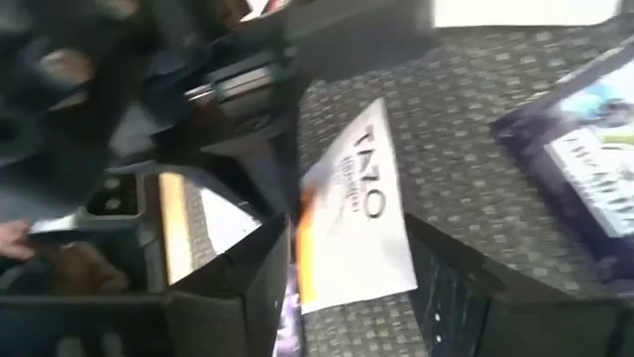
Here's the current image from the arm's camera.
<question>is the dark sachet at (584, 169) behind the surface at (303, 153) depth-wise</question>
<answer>no</answer>
